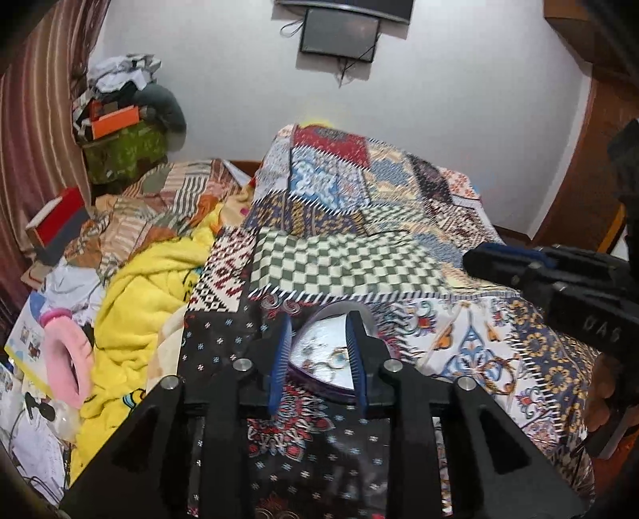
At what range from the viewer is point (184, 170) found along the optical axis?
0.831 meters

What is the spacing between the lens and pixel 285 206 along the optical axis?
1.598ft

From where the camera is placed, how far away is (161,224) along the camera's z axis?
59.1cm

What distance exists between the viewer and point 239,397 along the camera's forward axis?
65 mm

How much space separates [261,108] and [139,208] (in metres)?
0.987

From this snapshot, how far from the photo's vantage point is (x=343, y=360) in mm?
208

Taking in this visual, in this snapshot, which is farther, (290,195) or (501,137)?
(501,137)

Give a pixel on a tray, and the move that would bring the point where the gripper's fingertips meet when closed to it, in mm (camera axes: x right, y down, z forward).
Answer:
(320,379), offset (0, 64, 50)

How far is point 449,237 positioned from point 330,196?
0.322 meters

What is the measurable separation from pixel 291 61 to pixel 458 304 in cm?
142.4

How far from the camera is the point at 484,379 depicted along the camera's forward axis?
0.734ft

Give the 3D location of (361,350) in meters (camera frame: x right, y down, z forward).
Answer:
(0.016, 0.037, 0.091)

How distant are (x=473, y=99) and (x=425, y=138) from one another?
46.7 centimetres

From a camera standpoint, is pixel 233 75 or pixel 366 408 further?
pixel 233 75

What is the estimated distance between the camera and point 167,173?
81.7cm

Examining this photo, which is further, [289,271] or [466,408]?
[289,271]

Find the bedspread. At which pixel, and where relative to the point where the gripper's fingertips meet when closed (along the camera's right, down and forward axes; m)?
[344, 268], offset (0.030, -0.021, 0.179)

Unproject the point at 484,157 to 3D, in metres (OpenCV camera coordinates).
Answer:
(1.172, -0.717, 1.365)

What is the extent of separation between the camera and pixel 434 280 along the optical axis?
1.009 ft
